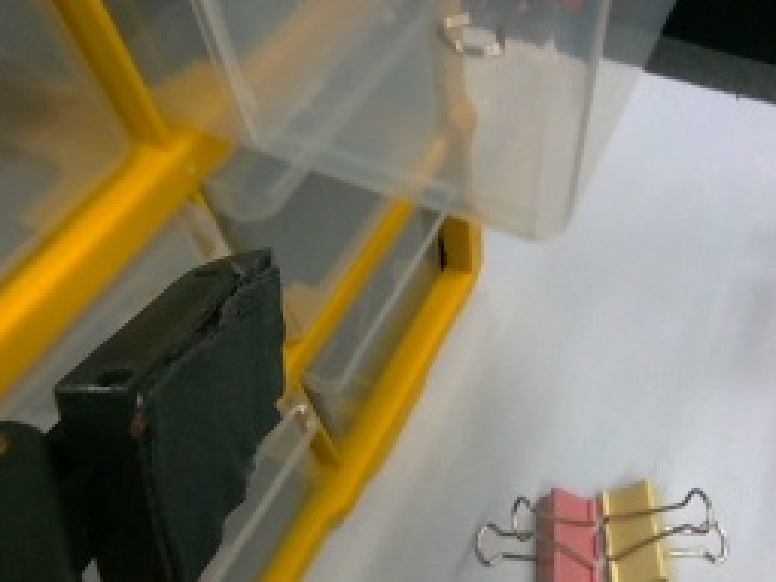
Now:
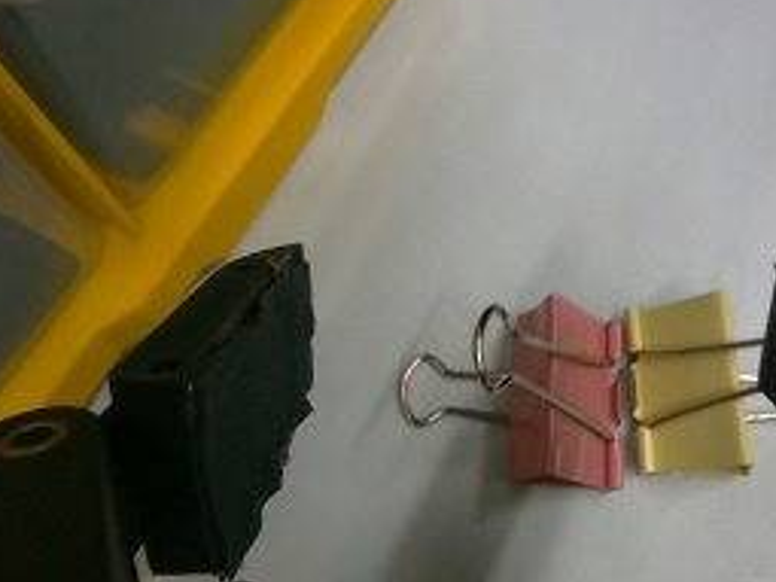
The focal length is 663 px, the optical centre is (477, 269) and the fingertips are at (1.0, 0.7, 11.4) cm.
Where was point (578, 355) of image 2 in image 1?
[573, 520]
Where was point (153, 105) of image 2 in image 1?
[347, 396]
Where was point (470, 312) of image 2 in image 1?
[510, 499]
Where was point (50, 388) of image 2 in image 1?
[294, 566]
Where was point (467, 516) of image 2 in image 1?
out of view
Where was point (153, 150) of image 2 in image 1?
[347, 419]
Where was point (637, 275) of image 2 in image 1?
[604, 471]
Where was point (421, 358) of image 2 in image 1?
[486, 525]
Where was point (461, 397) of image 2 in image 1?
[509, 547]
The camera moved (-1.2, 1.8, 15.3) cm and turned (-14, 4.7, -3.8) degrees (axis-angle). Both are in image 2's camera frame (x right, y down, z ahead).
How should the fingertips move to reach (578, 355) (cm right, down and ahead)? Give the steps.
In image 1: (573, 520)
Lens distortion: small
Without the rotation = (573, 520) rotated by (14, -4.7, 3.8) degrees = (503, 350)
Shift in x = 503 − 578 = -75 px
Pixels from centre = 503 − 477 = 26 px
Depth = (focal length × move right − pixels from centre × move ahead) / shift = (663 × (-1.2) − 26 × 15.3) / (-75) = (-795.6 − 397.8) / (-75) = -1193.4 / (-75) = 15.9 cm
Right of the camera = (x − centre x) × depth / focal length = (578 − 477) × 15.9 / 663 = 2.4 cm
Down from the camera = (y − centre y) × depth / focal length = (355 − 269) × 15.9 / 663 = 2.1 cm
From the fingertips = (right, down, depth) − fingertips = (2.4, 2.1, 15.9) − (1.0, 0.7, 11.4) = (1.4, 1.4, 4.5) cm
Between the fingers? no
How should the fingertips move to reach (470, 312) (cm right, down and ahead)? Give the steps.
In image 1: (510, 499)
Lens distortion: small, but the shift is too small to rely on once the turn is undone
Estimated depth ≈ 17.5 cm
Right of the camera = (x − centre x) × depth / focal length = (470 − 477) × 17.5 / 663 = -0.2 cm
Down from the camera = (y − centre y) × depth / focal length = (312 − 269) × 17.5 / 663 = 1.1 cm
From the fingertips = (right, down, depth) − fingertips = (-0.2, 1.1, 17.5) − (1.0, 0.7, 11.4) = (-1.2, 0.4, 6.1) cm
Between the fingers? no
